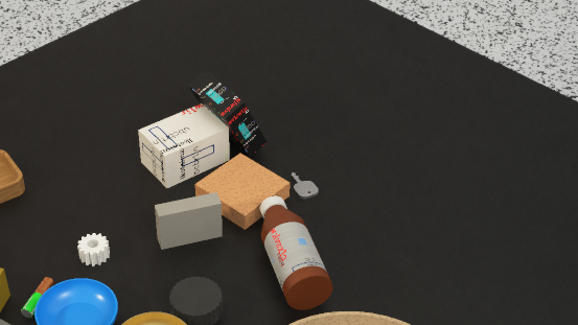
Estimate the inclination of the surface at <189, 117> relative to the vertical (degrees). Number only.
90
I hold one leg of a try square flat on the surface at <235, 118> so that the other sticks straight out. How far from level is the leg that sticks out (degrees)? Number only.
1
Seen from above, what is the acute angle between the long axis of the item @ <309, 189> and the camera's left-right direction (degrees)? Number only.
61
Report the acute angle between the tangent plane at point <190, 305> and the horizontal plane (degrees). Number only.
0
